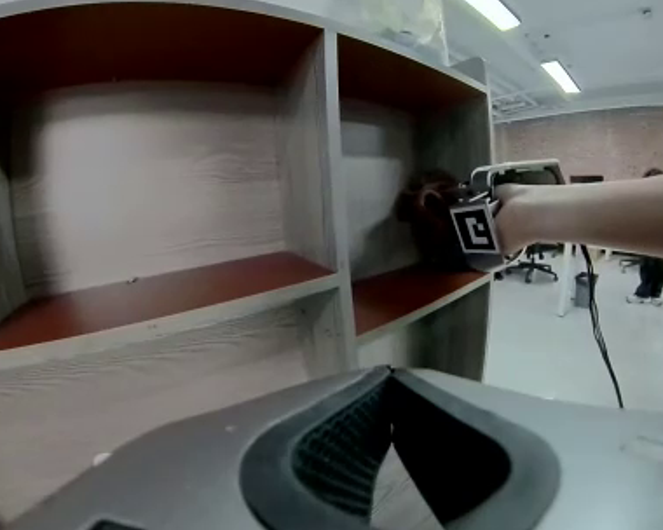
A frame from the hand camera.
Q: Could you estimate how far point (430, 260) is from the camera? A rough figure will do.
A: 0.4 m
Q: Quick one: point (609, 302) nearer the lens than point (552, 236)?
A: no
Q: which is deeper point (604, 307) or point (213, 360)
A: point (604, 307)
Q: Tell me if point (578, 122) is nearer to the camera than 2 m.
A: no
